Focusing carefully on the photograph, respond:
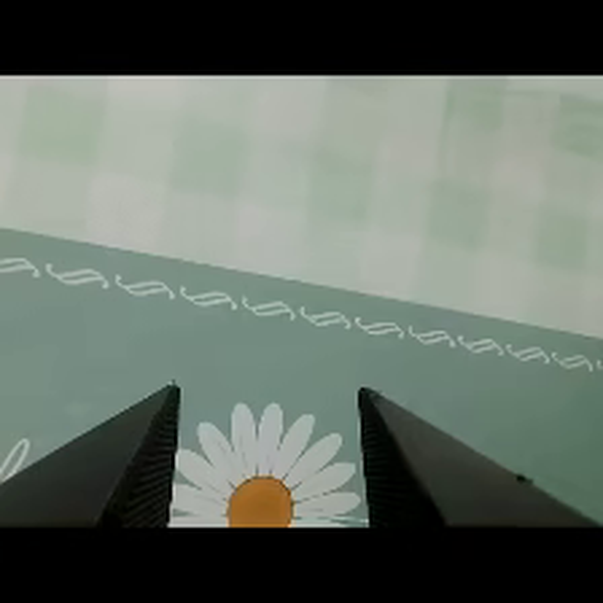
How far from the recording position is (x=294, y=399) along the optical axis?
366 millimetres

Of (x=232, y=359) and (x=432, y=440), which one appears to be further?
(x=232, y=359)

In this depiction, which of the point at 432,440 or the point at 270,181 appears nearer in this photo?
the point at 432,440

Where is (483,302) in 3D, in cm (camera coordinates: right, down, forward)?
(12.5, -0.6, 40.2)

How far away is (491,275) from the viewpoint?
15.88 inches

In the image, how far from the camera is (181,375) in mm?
348

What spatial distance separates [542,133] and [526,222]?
0.193 feet

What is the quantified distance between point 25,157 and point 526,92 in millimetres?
303

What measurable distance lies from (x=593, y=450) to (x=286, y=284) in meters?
0.235

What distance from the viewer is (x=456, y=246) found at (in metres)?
0.397

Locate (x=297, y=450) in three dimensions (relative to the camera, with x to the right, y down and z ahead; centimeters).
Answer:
(0.9, 7.9, 36.6)

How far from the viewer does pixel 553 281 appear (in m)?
0.416

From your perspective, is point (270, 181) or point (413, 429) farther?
point (270, 181)

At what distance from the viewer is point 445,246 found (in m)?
0.395

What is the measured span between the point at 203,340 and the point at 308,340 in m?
0.060

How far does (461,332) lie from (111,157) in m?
0.228

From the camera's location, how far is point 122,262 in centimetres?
34.0

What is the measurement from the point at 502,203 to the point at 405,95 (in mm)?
91

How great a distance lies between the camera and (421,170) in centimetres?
39.0

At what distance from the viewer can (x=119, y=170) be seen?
34.1cm

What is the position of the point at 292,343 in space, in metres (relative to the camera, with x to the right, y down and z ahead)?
(0.006, 0.018, 0.366)
